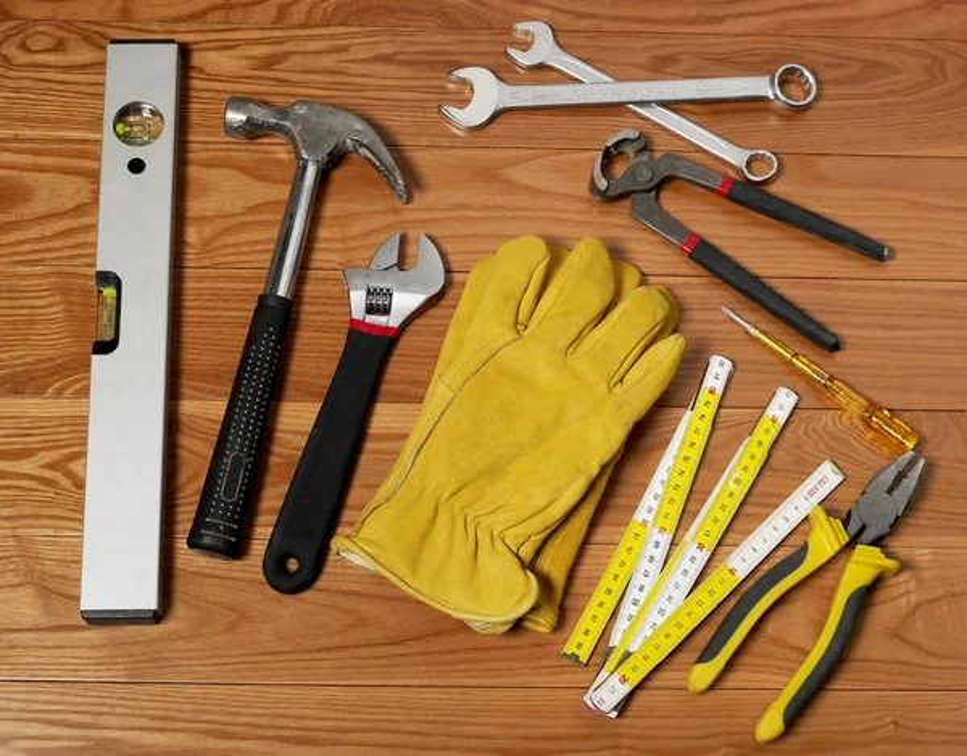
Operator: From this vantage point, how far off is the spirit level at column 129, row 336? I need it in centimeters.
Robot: It's 109.5 centimeters away.
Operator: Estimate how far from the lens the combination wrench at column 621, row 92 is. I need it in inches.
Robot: Close to 45.8 inches.
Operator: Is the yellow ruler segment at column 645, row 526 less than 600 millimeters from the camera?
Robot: no
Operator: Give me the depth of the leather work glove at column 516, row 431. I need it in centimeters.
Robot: Estimated at 106.4 centimeters.
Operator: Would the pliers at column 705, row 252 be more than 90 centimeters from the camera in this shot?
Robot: yes
